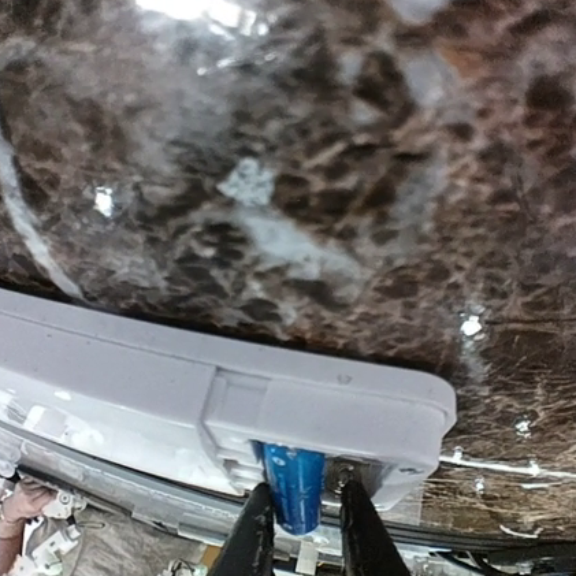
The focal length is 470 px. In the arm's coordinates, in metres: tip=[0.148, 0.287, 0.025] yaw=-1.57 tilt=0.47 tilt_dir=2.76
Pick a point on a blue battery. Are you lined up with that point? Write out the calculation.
Blue battery: at (296, 472)
Going straight down, the gripper lands at: (319, 440)
Offset right in the image ≈ -0.002 m
Offset up in the image ≈ 0.028 m (measured parallel to the ground, though from here the point appears below the landing spot)
Image right, in the arm's axes = (cos(yaw), sin(yaw)) = (cos(-1.57), sin(-1.57)) = (0.001, -1.000)
Image up, in the arm's axes = (-sin(yaw), cos(yaw)) = (1.000, 0.001)
Move = offset right × image right + offset up × image up = -0.002 × (0.001, -1.000) + 0.028 × (1.000, 0.001) = (0.028, 0.002) m
Goal = tip + move = (0.148, 0.287) + (0.028, 0.002) = (0.176, 0.289) m
Distance to move = √(0.028² + 0.002²) = 0.028 m
Lined up (within 0.02 m)? 0.028 ≥ 0.02, so no
